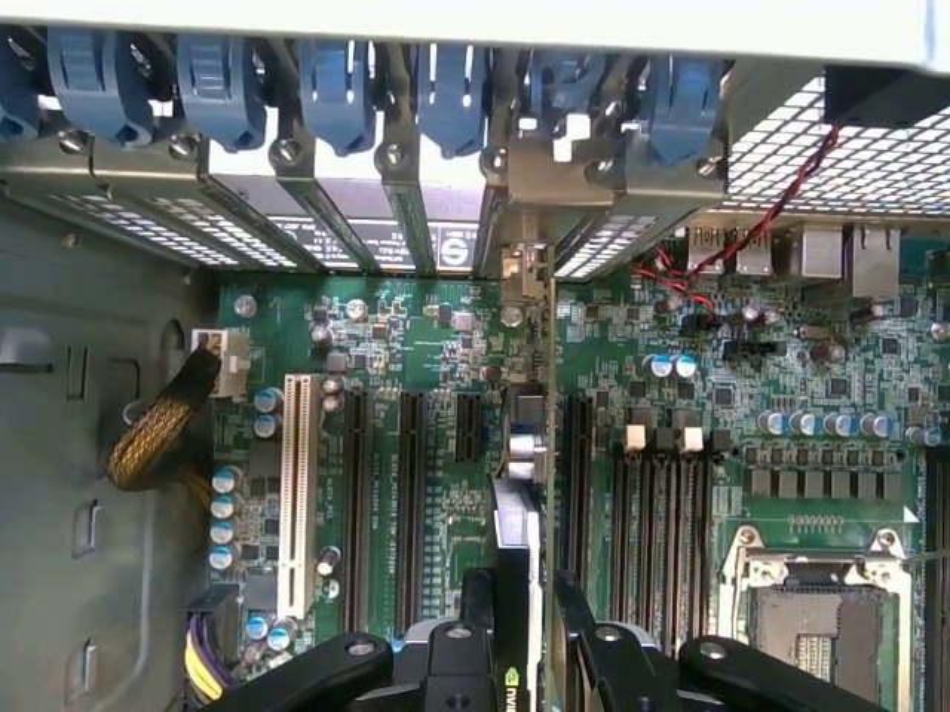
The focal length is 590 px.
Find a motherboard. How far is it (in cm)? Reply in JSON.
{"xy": [713, 432], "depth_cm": 20.5}
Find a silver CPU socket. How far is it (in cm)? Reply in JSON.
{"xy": [809, 607], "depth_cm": 22.1}
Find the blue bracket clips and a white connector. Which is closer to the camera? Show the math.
Blue bracket clips: pixel (446, 89), depth ≈ 9.8 cm
White connector: pixel (297, 488), depth ≈ 20.8 cm
Depths: 9.8 < 20.8
Answer: blue bracket clips
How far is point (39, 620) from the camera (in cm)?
14.0
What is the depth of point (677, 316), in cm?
22.4
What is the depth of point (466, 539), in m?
0.220
